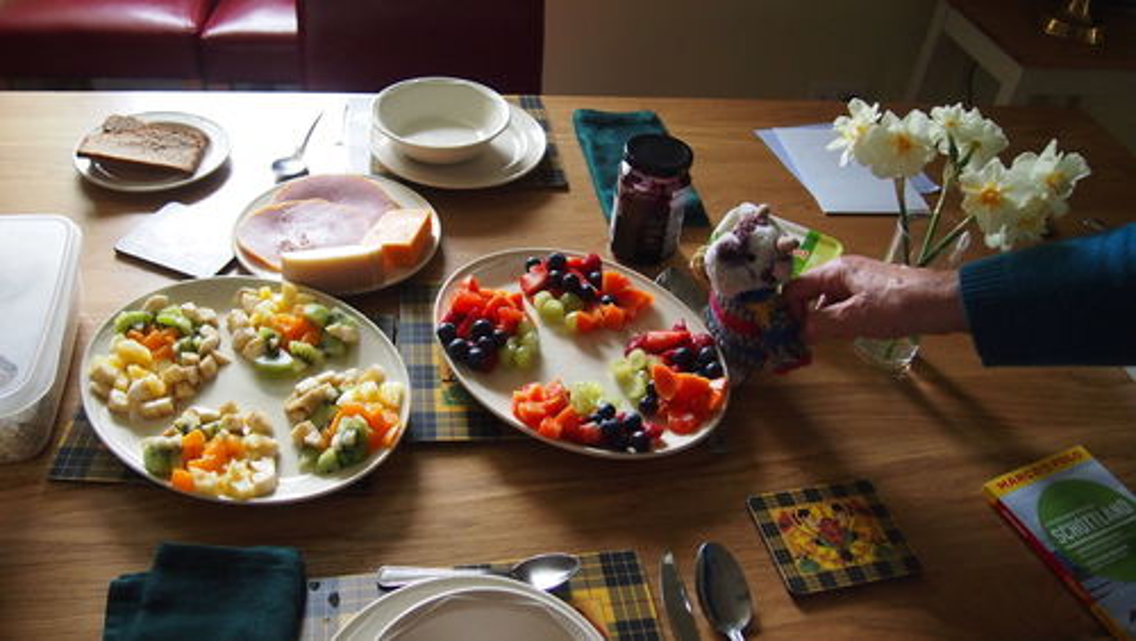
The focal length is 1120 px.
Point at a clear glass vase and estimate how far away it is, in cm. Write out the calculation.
Location: (905, 344)
Endpoints: (882, 369), (925, 221)
Size in pixels = sqrt((925 - 882)^2 + (369 - 221)^2) = 154 px
Real size ≈ 15.3 cm
Distance from the camera = focal length * real size / size in pixels = 1120 * 15.3 / 154 = 111.3 cm
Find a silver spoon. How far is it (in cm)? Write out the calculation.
Location: (521, 571)
Endpoints: (378, 578), (578, 569)
Size in pixels = sqrt((578 - 378)^2 + (578 - 569)^2) = 200 px
Real size ≈ 15.9 cm
Distance from the camera = focal length * real size / size in pixels = 1120 * 15.9 / 200 = 89.0 cm
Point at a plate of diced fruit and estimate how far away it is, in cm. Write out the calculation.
Location: (246, 389)
Endpoints: (82, 376), (410, 405)
Size in pixels = sqrt((410 - 82)^2 + (405 - 376)^2) = 329 px
Real size ≈ 28.6 cm
Distance from the camera = focal length * real size / size in pixels = 1120 * 28.6 / 329 = 97.4 cm
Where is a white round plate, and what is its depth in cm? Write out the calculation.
Location: (246, 392)
Endpoints: (80, 383), (410, 401)
Size in pixels = sqrt((410 - 80)^2 + (401 - 383)^2) = 330 px
Real size ≈ 29.2 cm
Distance from the camera = focal length * real size / size in pixels = 1120 * 29.2 / 330 = 99.1 cm
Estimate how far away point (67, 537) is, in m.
0.874
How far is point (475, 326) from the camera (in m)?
1.052
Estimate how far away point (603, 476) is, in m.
0.984
